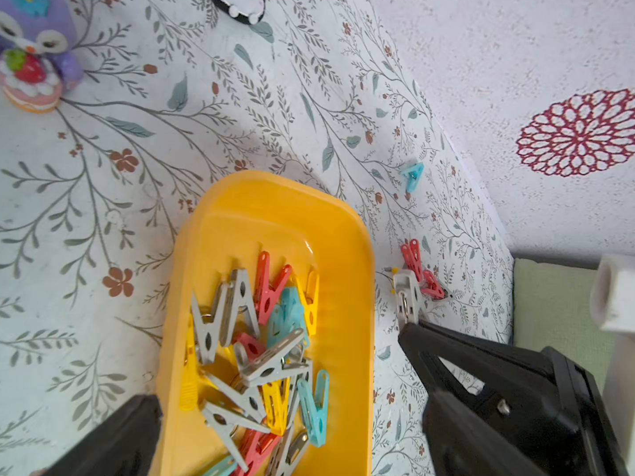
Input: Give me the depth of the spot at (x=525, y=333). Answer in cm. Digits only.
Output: 68.6
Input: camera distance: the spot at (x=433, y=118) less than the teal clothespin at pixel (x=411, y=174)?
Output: No.
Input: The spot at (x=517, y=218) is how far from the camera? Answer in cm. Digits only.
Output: 71.6
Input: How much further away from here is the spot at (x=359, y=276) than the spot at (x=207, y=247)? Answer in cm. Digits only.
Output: 4.5
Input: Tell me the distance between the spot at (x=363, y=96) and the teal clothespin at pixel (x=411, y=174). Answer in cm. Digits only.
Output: 13.0
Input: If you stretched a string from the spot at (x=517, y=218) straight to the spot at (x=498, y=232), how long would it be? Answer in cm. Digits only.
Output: 5.0
